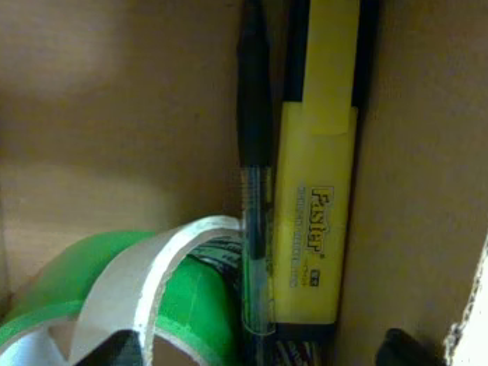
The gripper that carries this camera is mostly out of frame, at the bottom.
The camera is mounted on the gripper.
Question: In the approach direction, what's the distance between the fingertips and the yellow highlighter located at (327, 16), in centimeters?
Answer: Around 7.2 cm forward.

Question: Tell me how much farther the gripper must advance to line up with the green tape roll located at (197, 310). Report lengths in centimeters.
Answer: Around 3.8 cm to go.

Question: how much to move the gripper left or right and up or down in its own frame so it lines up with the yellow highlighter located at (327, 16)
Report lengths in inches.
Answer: Move the gripper 0.7 in right and 2.4 in up.

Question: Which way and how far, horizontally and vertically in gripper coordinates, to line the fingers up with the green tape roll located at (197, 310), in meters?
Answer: To center the green tape roll located at (197, 310) on the tool axis, the gripper moves 0.021 m left and 0.021 m down.

